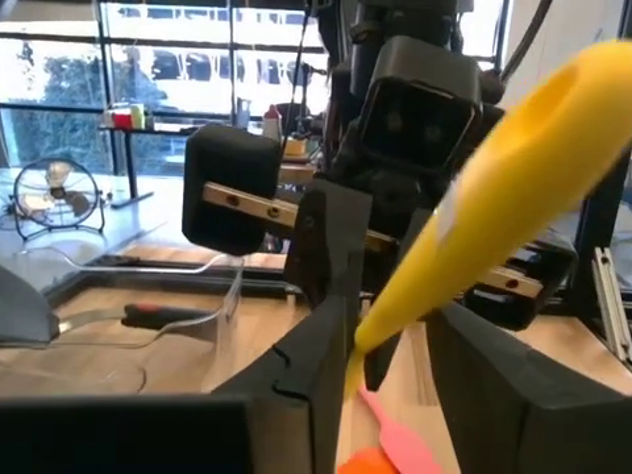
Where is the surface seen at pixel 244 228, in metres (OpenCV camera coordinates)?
(-0.035, -0.004, 0.216)

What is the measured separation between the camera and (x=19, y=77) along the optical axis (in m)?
4.533

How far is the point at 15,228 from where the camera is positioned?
359.3 cm

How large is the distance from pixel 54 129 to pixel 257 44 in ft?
7.497

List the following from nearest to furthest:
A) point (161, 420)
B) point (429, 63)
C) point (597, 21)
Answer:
point (161, 420) → point (429, 63) → point (597, 21)

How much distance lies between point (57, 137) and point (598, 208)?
204.53 inches

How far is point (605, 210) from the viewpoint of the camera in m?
0.536

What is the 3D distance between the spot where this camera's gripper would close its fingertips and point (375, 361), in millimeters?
36

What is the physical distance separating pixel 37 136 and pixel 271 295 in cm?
501.7

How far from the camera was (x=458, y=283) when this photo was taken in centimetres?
7.4

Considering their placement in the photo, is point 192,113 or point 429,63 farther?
point 192,113

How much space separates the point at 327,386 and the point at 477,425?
1.09 inches

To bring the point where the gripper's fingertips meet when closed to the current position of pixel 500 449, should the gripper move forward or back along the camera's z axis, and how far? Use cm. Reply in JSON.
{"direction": "back", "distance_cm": 4.4}

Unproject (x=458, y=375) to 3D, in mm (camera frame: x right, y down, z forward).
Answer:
(28, 27, 81)

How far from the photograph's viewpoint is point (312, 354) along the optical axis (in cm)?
7.2

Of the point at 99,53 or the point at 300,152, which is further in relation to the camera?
the point at 99,53

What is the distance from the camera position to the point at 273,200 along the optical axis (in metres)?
0.208

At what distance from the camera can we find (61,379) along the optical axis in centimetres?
44.6

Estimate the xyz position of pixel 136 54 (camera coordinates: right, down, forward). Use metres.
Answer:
(-1.788, -1.826, 4.420)

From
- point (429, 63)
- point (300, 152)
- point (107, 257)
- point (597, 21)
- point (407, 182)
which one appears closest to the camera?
point (429, 63)

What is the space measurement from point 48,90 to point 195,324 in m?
5.165

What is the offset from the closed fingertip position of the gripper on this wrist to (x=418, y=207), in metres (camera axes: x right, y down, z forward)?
(0.030, -0.034, 0.093)

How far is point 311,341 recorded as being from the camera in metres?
0.078

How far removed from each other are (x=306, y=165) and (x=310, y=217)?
1.771 metres

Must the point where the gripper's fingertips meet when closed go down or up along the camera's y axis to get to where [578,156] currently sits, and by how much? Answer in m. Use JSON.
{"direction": "up", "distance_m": 0.029}

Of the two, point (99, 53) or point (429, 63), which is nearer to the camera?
point (429, 63)

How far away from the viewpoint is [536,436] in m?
0.054
